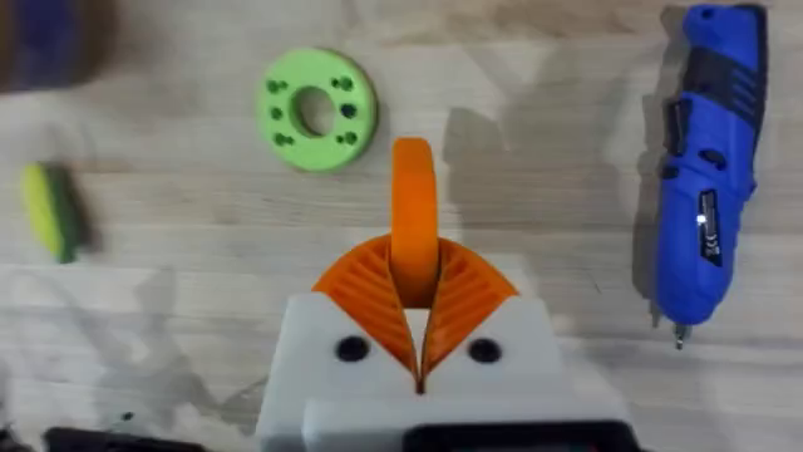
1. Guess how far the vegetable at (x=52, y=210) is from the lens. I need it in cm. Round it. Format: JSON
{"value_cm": 40}
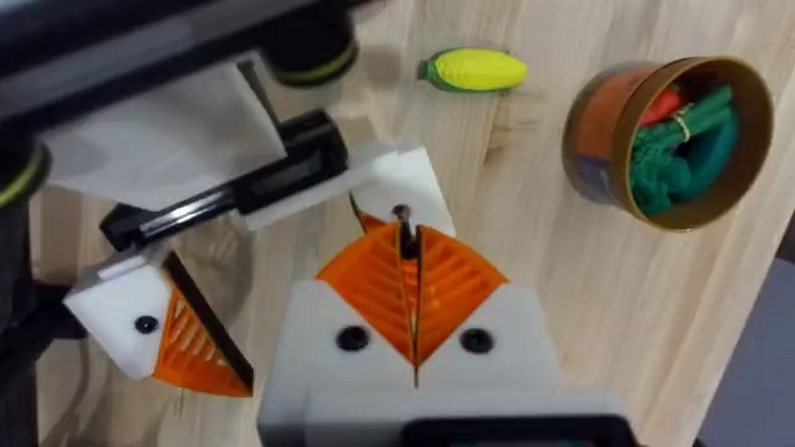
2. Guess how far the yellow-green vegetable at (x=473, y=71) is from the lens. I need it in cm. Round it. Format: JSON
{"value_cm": 36}
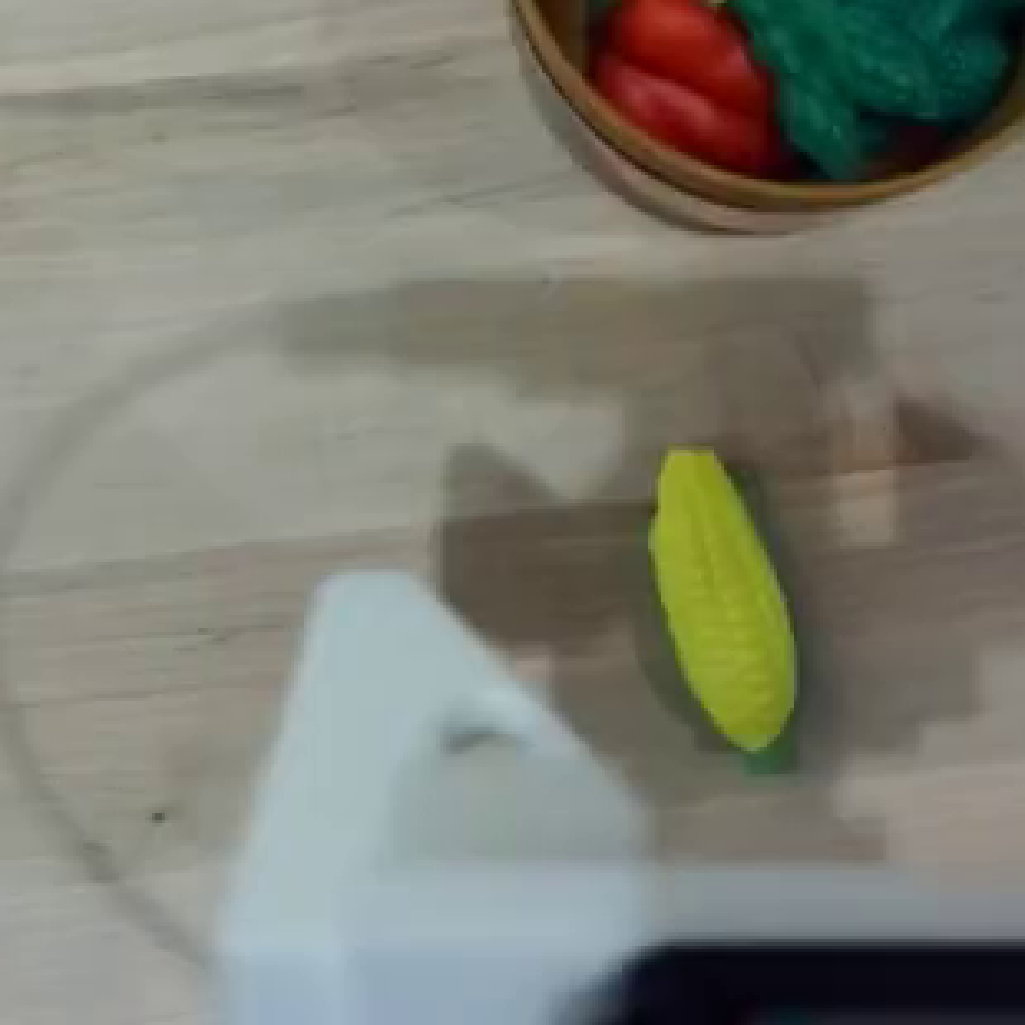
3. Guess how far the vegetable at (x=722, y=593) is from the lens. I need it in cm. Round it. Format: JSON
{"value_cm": 33}
